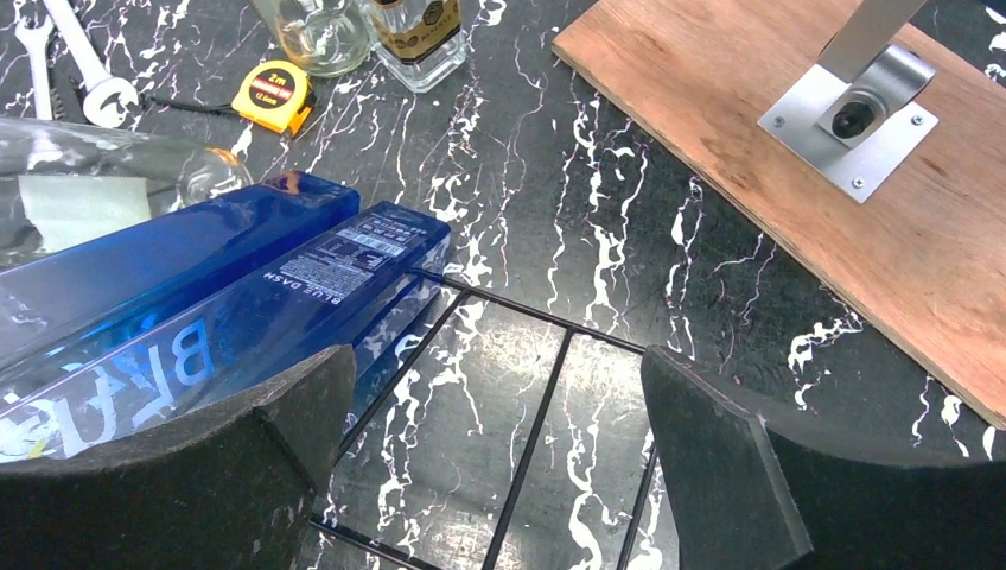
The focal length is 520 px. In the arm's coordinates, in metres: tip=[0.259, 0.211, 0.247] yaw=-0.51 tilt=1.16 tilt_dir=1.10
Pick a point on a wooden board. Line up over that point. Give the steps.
Wooden board: at (693, 62)
Where the gripper would land: (522, 407)
Gap right in the image ≈ 0.148 m
Gap up in the image ≈ 0.275 m
Image right, in the arm's axes = (cos(yaw), sin(yaw)) = (cos(-0.51), sin(-0.51)) = (0.873, -0.488)
Image up, in the arm's axes = (-sin(yaw), cos(yaw)) = (0.488, 0.873)
Move = gap right × image right + gap up × image up = 0.148 × (0.873, -0.488) + 0.275 × (0.488, 0.873) = (0.263, 0.168) m
Target = tip + move = (0.259, 0.211) + (0.263, 0.168) = (0.522, 0.379) m
Distance to move = √(0.263² + 0.168²) = 0.312 m
Lined up before the move (within 0.02 m)? 0.312 ≥ 0.02, so no
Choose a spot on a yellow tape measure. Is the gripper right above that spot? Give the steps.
Yellow tape measure: at (274, 100)
Where the gripper would land: (522, 407)
Gap right in the image ≈ -0.200 m
Gap up in the image ≈ 0.248 m
Image right, in the arm's axes = (cos(yaw), sin(yaw)) = (cos(-0.51), sin(-0.51)) = (0.873, -0.488)
Image up, in the arm's axes = (-sin(yaw), cos(yaw)) = (0.488, 0.873)
Move = gap right × image right + gap up × image up = -0.200 × (0.873, -0.488) + 0.248 × (0.488, 0.873) = (-0.054, 0.314) m
Target = tip + move = (0.259, 0.211) + (-0.054, 0.314) = (0.205, 0.525) m
Distance to move = √((-0.054)² + 0.314²) = 0.319 m
Lined up (within 0.02 m)? 0.319 ≥ 0.02, so no
